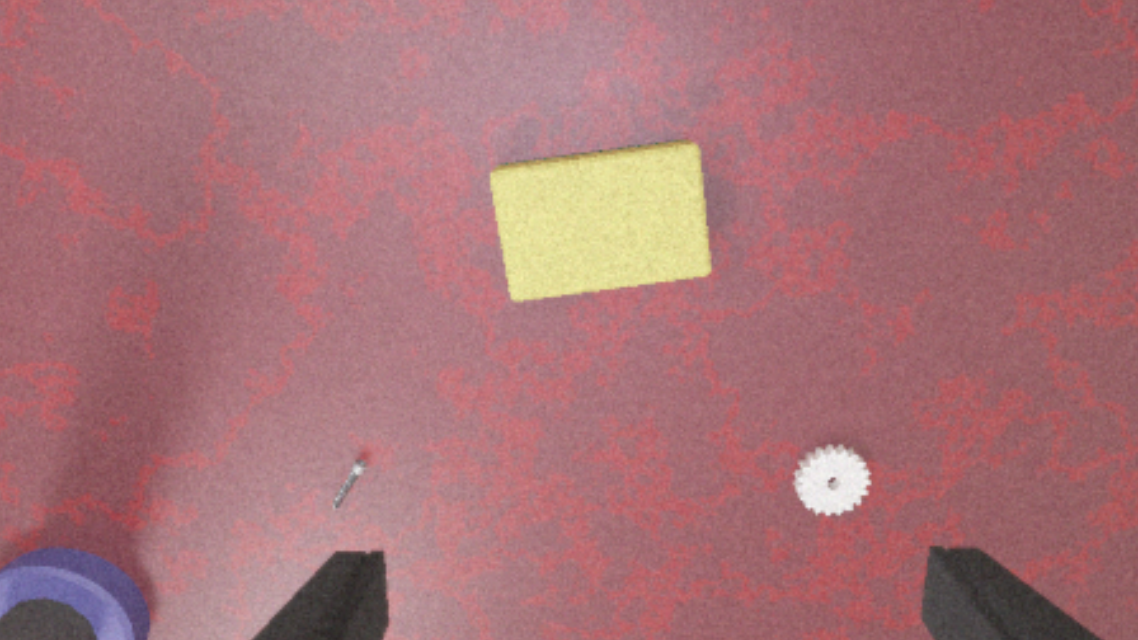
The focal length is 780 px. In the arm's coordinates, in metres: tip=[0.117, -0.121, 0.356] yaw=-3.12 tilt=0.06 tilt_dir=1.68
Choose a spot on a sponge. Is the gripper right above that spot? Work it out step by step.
Sponge: pixel (603, 219)
Going straight down, the gripper lands at: (607, 217)
Error right in the picture ≈ -0.002 m
Error up in the picture ≈ -0.001 m
Picture right, in the arm's axes = (cos(yaw), sin(yaw)) = (cos(-3.12), sin(-3.12)) = (-1.000, -0.022)
Picture up, in the arm's axes = (-sin(yaw), cos(yaw)) = (0.022, -1.000)
Move = error right × picture right + error up × picture up = -0.002 × (-1.000, -0.022) + (-0.001) × (0.022, -1.000) = (0.002, 0.001) m
Target = tip + move = (0.117, -0.121) + (0.002, 0.001) = (0.119, -0.120) m
Distance to move = √(0.002² + 0.001²) = 0.002 m
Lined up (within 0.02 m)? 0.002 < 0.02, so yes
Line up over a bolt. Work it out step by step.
Bolt: pixel (349, 481)
Going straight down, the gripper lands at: (607, 217)
Error right in the picture ≈ -0.140 m
Error up in the picture ≈ -0.153 m
Picture right, in the arm's axes = (cos(yaw), sin(yaw)) = (cos(-3.12), sin(-3.12)) = (-1.000, -0.022)
Picture up, in the arm's axes = (-sin(yaw), cos(yaw)) = (0.022, -1.000)
Move = error right × picture right + error up × picture up = -0.140 × (-1.000, -0.022) + (-0.153) × (0.022, -1.000) = (0.137, 0.156) m
Target = tip + move = (0.117, -0.121) + (0.137, 0.156) = (0.254, 0.035) m
Distance to move = √(0.137² + 0.156²) = 0.208 m
Lined up already (within 0.02 m)? 0.208 ≥ 0.02, so no
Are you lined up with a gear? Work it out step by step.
Gear: pixel (829, 468)
Going straight down, the gripper lands at: (607, 217)
Error right in the picture ≈ 0.127 m
Error up in the picture ≈ -0.145 m
Picture right, in the arm's axes = (cos(yaw), sin(yaw)) = (cos(-3.12), sin(-3.12)) = (-1.000, -0.022)
Picture up, in the arm's axes = (-sin(yaw), cos(yaw)) = (0.022, -1.000)
Move = error right × picture right + error up × picture up = 0.127 × (-1.000, -0.022) + (-0.145) × (0.022, -1.000) = (-0.130, 0.142) m
Target = tip + move = (0.117, -0.121) + (-0.130, 0.142) = (-0.013, 0.021) m
Distance to move = √((-0.130)² + 0.142²) = 0.193 m
Lined up (within 0.02 m)? 0.193 ≥ 0.02, so no
